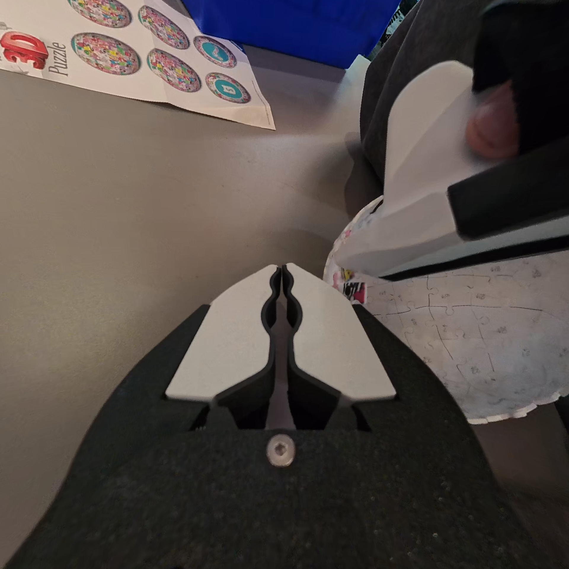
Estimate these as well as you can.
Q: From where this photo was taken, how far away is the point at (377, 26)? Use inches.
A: It's 13.7 inches away.
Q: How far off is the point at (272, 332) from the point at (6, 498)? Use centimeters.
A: Straight line: 13.1 centimeters.
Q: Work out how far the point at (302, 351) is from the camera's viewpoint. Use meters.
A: 0.076 meters from the camera.
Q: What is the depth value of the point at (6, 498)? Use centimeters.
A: Roughly 9.0 centimeters from the viewpoint.
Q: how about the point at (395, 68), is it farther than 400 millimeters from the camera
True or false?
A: False.
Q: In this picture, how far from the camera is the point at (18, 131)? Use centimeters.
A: Approximately 14.1 centimeters.
